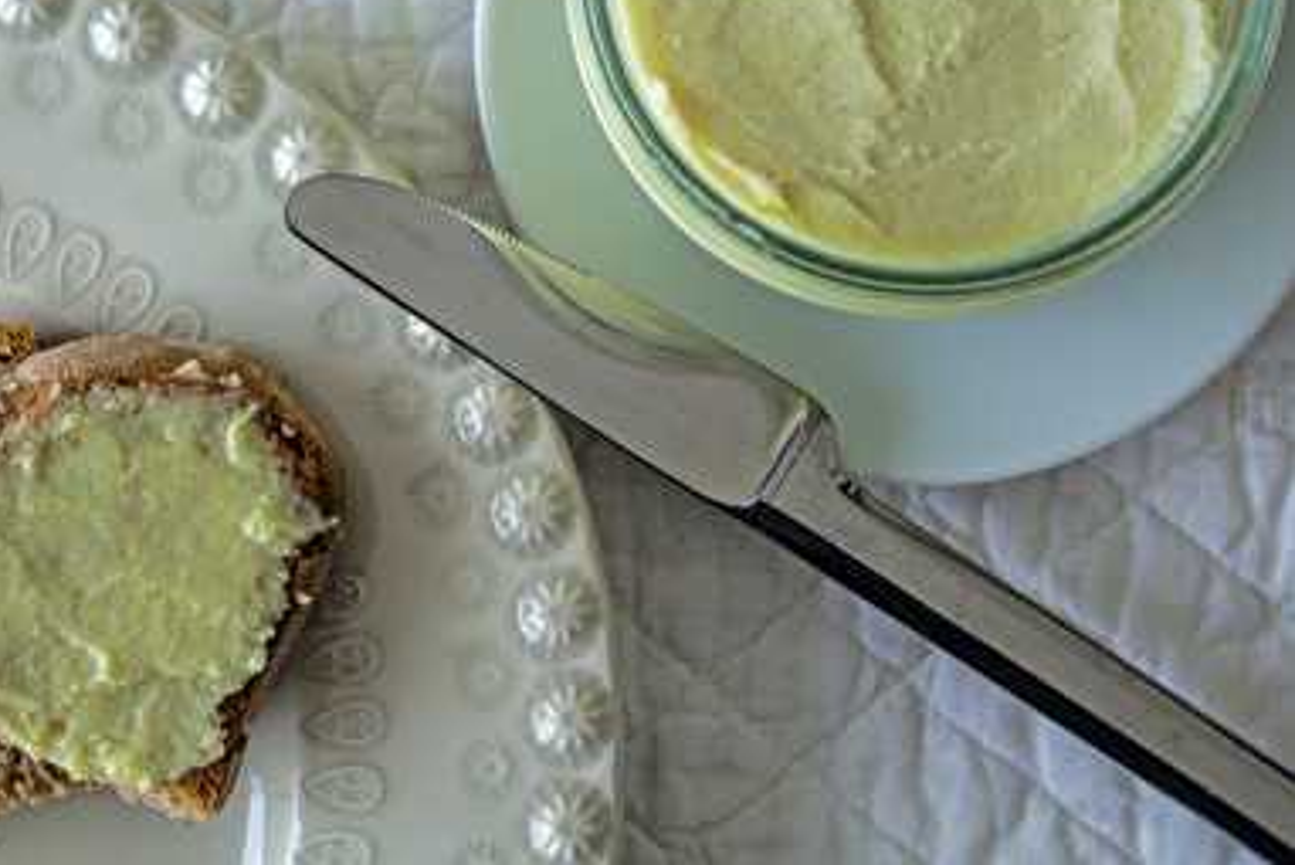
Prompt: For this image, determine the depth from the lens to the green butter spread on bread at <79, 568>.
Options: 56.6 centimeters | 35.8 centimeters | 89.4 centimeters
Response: 56.6 centimeters

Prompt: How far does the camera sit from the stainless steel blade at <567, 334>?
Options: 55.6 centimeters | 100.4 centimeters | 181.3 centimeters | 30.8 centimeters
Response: 55.6 centimeters

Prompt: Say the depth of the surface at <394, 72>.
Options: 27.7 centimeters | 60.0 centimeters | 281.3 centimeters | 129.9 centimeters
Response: 60.0 centimeters

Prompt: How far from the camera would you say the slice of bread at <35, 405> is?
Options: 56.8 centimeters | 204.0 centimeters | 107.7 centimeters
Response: 56.8 centimeters

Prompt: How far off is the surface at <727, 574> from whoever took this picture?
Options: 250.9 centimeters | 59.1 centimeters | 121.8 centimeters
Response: 59.1 centimeters

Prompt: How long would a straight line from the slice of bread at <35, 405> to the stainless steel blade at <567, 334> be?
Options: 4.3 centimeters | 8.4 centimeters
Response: 8.4 centimeters

